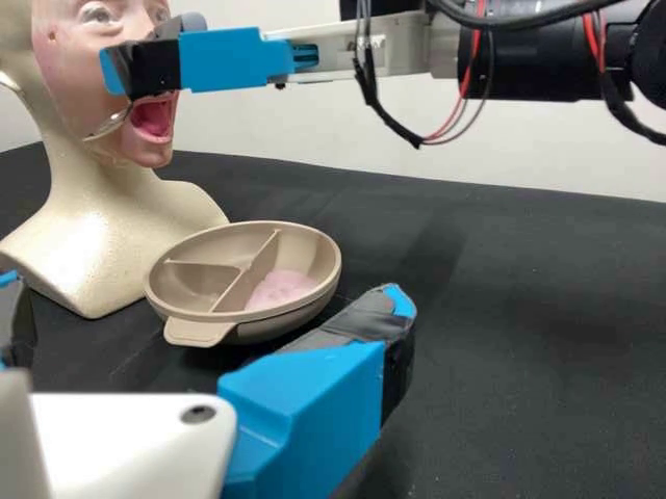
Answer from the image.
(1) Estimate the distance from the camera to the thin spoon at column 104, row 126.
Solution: Approximately 14.9 inches
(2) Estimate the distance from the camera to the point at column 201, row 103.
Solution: Approximately 30.3 inches
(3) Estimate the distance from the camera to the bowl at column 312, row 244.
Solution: Approximately 17.5 inches
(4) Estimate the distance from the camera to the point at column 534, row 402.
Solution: Approximately 12.2 inches
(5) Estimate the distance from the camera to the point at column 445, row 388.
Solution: Approximately 12.7 inches
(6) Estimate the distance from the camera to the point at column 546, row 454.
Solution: Approximately 11.0 inches
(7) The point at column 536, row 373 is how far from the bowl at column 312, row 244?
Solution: Approximately 8.8 inches
